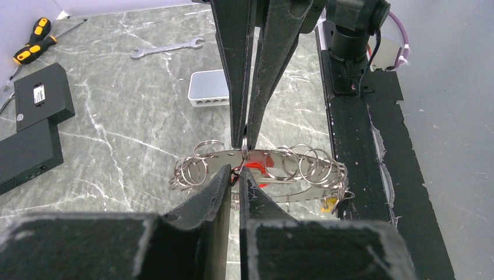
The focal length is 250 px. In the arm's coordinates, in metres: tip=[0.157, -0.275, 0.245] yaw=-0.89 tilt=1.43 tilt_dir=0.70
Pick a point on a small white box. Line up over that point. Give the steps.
Small white box: pixel (208, 96)
Going straight down, the gripper lands at: (267, 240)
Offset right in the picture ≈ -0.096 m
Offset up in the picture ≈ 0.241 m
Picture right, in the arm's axes = (cos(yaw), sin(yaw)) = (cos(-0.89), sin(-0.89)) = (0.629, -0.777)
Picture up, in the arm's axes = (-sin(yaw), cos(yaw)) = (0.777, 0.629)
Move = offset right × picture right + offset up × picture up = -0.096 × (0.629, -0.777) + 0.241 × (0.777, 0.629) = (0.127, 0.226) m
Goal = tip + move = (0.157, -0.275) + (0.127, 0.226) = (0.284, -0.049) m
Length of the move = √(0.127² + 0.226²) = 0.259 m
Already lined up (within 0.02 m)? 0.259 ≥ 0.02, so no
